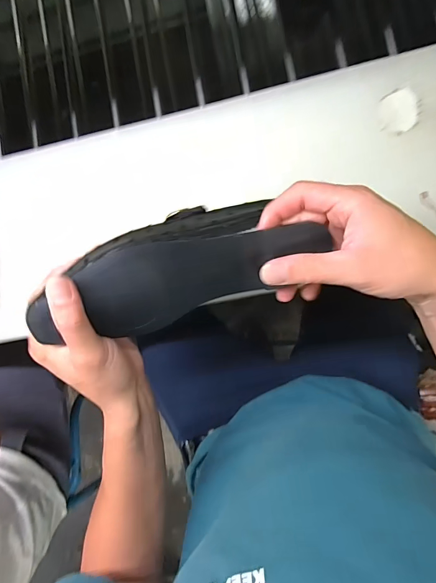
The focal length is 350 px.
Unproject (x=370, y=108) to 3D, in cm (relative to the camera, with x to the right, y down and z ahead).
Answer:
(17.1, -20.7, 40.0)

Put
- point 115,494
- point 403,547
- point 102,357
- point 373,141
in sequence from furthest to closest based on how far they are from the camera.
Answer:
point 373,141 → point 115,494 → point 102,357 → point 403,547

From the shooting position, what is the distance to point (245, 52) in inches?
27.65

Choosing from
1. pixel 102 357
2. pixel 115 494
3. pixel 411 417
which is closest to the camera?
pixel 102 357

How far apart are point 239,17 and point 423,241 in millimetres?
688

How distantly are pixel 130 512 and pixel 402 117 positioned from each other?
508 mm

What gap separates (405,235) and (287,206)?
89 mm

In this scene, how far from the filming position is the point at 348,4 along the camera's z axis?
1.509 feet

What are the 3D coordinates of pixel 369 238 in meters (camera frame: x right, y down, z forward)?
(0.112, -0.040, 0.265)

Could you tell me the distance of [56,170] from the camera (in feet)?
1.569

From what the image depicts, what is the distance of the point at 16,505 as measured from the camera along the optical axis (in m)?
0.521

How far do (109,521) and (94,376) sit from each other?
0.568ft

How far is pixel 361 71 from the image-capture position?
1.326 ft

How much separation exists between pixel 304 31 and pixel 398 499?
53.9 cm

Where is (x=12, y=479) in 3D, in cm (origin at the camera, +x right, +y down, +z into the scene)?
(-32.5, 29.5, 53.8)

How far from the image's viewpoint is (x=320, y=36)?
46.9cm

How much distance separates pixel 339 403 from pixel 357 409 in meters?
0.018

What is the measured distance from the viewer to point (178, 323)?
68.0 centimetres

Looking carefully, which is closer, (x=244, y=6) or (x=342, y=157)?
(x=342, y=157)

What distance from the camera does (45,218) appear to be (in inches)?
18.80

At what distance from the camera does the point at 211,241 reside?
0.292 metres

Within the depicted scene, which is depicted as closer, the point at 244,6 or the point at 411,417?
the point at 411,417

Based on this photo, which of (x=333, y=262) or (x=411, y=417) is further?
(x=411, y=417)
